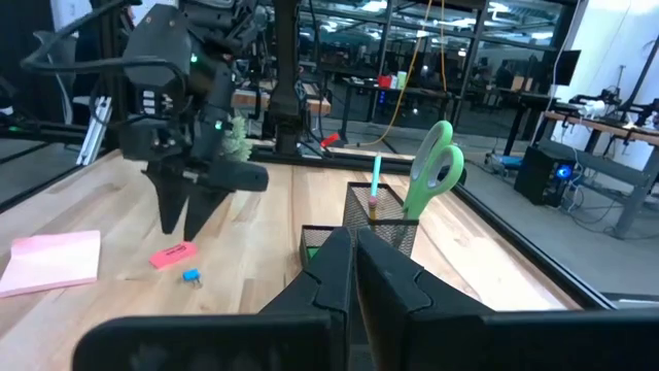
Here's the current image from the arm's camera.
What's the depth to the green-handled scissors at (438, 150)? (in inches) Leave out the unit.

12.0

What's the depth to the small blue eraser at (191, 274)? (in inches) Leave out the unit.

14.0

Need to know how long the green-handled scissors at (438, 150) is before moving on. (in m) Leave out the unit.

0.088

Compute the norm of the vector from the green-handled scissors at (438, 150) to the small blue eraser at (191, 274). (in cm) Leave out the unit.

28.2

